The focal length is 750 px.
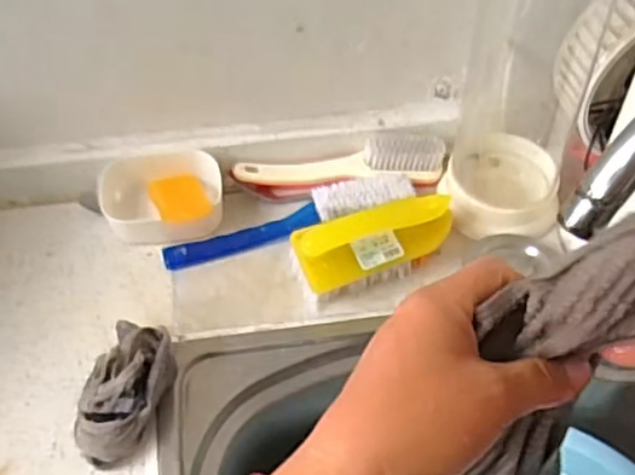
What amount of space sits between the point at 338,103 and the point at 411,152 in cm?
8.3

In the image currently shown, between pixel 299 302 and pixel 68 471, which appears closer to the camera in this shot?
pixel 68 471

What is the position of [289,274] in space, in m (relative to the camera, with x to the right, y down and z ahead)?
(-0.024, 0.033, 0.653)

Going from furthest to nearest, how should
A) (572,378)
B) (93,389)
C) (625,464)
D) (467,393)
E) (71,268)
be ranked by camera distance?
(71,268)
(625,464)
(93,389)
(572,378)
(467,393)

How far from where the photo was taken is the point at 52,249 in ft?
2.227

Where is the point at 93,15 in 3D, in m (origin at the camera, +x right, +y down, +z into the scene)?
(-0.176, -0.175, 0.609)

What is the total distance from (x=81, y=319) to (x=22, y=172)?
168 mm

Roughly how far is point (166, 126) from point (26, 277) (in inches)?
7.19

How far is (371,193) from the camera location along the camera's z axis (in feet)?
2.218

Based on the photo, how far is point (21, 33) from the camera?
0.610m

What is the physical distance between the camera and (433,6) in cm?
64.3

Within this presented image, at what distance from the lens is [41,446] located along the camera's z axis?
558mm

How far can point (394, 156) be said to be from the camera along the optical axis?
2.316 ft

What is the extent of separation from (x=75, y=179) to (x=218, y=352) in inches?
9.43

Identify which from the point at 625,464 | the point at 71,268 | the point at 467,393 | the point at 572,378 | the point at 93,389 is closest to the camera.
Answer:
the point at 467,393

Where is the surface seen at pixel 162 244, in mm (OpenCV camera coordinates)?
(-138, 7, 677)

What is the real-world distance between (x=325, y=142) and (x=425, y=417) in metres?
0.485

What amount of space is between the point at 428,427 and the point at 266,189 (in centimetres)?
48.2

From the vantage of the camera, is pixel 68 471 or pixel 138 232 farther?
pixel 138 232

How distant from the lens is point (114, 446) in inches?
20.59

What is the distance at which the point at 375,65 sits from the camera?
0.680m

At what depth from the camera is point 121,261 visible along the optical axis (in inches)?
26.45

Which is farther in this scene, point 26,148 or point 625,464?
point 26,148
